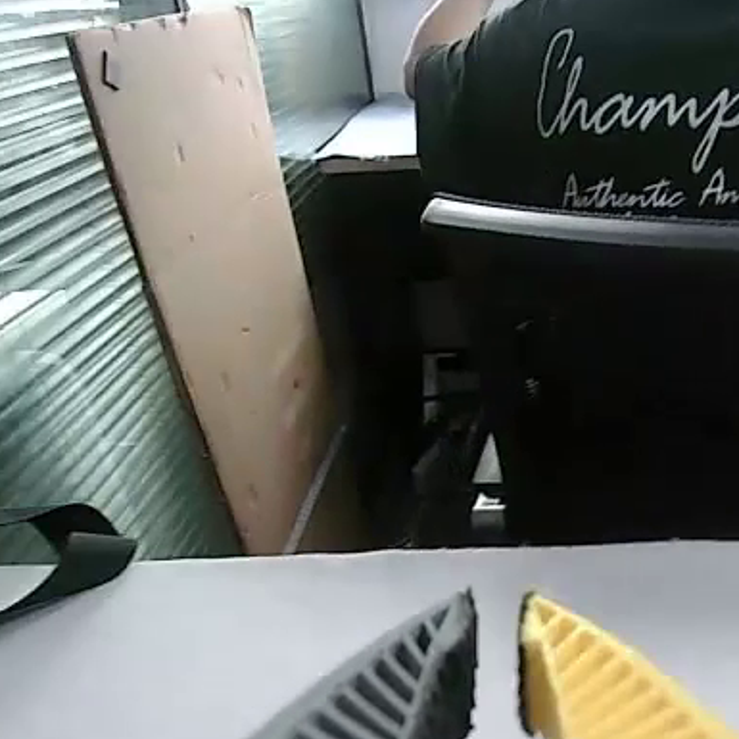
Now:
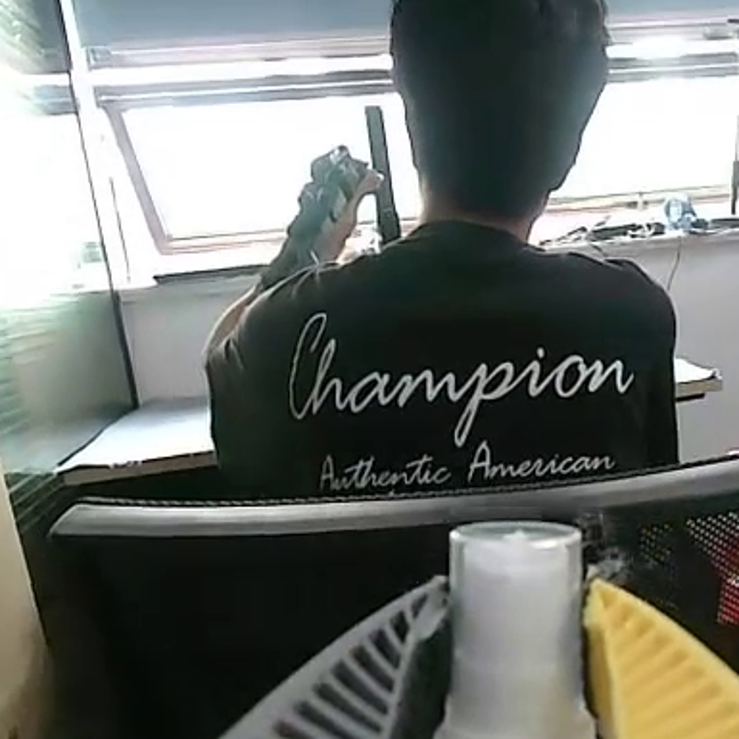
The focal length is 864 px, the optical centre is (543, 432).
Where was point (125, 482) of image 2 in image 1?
[375, 175]
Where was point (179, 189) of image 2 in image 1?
out of view
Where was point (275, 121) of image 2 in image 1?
out of view
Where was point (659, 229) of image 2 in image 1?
out of view
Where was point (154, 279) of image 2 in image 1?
out of view
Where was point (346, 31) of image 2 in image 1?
out of view
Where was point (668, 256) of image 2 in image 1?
out of view
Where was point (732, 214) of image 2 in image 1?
out of view
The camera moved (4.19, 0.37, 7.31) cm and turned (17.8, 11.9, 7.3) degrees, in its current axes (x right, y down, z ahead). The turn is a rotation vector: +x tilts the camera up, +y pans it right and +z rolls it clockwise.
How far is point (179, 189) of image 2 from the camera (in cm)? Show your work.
In image 1: out of view, so can't triangulate
Depth by eye ~ 211.8 cm
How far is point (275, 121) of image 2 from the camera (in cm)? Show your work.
In image 1: out of view, so can't triangulate
Depth by eye ~ 212.2 cm
